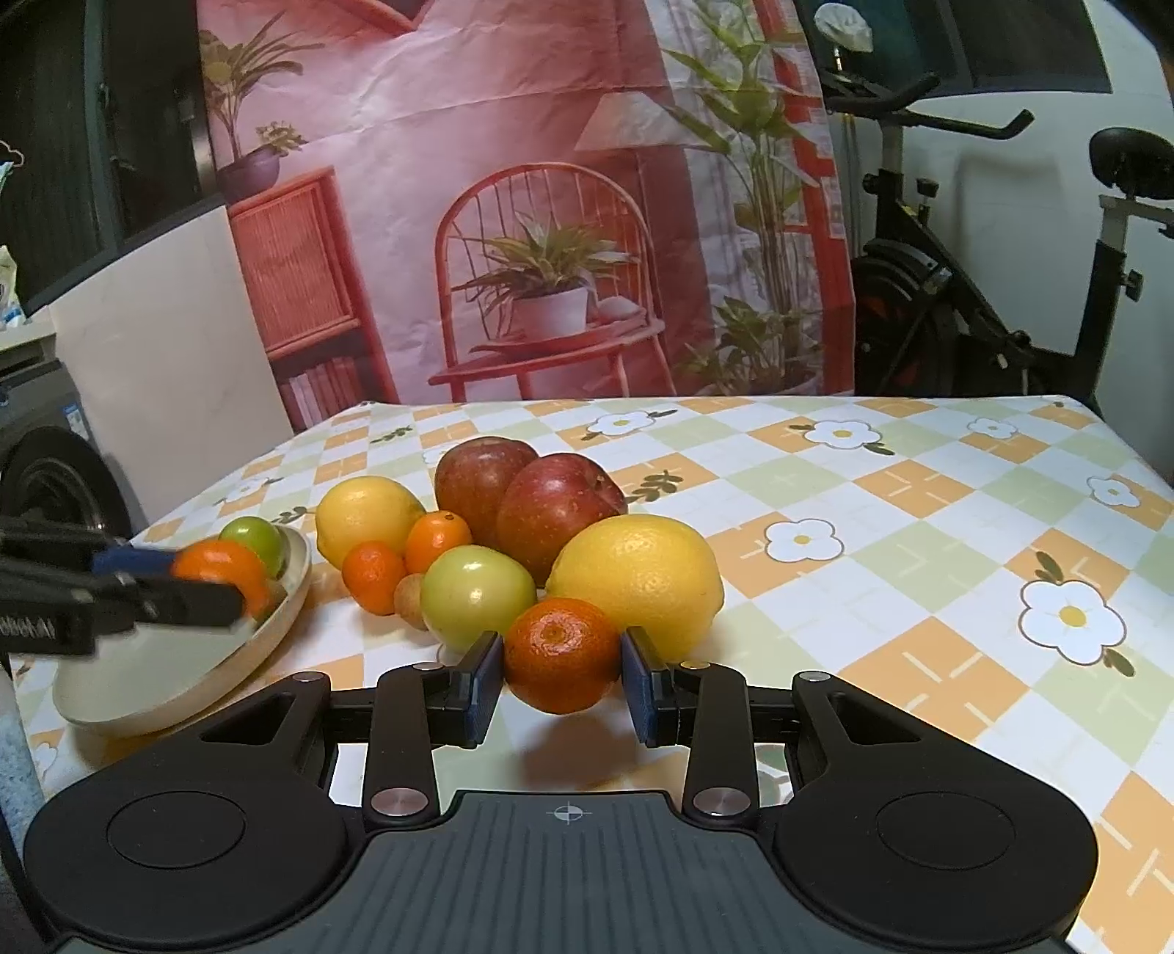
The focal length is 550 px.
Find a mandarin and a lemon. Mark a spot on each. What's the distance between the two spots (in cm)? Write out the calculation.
Mandarin: at (562, 655), depth ≈ 13.4 cm
Lemon: at (639, 580), depth ≈ 17.8 cm
Difference across the image ≈ 2.9 cm
Depth difference = 17.8 − 13.4 = 4.4 cm
Distance = √(difference across the image² + depth difference²) = √(2.9² + 4.4²) = 5.3 cm
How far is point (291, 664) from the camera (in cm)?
24.4
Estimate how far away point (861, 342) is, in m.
1.182
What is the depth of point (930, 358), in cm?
100.2
